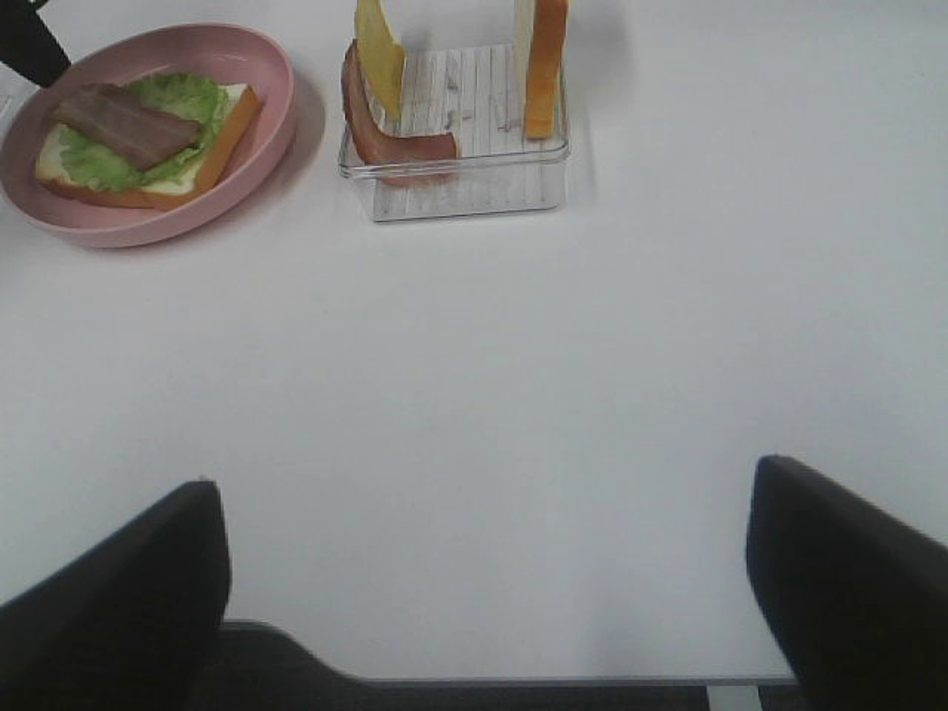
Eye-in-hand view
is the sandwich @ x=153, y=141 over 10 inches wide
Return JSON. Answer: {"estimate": false}
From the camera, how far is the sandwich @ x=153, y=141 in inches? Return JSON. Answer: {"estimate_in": 18.9}
